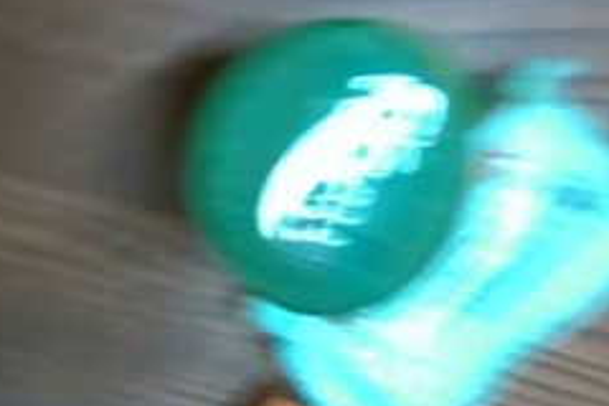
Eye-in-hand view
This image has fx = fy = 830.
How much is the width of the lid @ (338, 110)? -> ~6cm
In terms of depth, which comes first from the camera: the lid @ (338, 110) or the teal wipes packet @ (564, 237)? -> the lid
